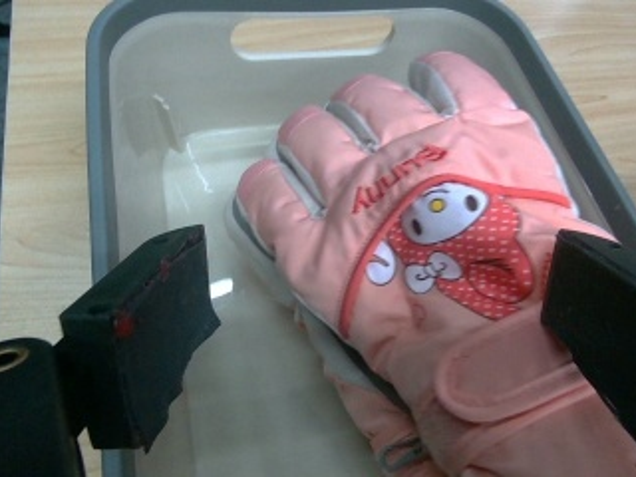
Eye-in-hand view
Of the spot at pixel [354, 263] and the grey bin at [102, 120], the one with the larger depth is the grey bin at [102, 120].
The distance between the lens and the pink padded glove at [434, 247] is 111 millimetres.
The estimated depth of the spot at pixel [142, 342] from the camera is 72 millimetres.
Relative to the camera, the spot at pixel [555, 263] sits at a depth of 89 millimetres.
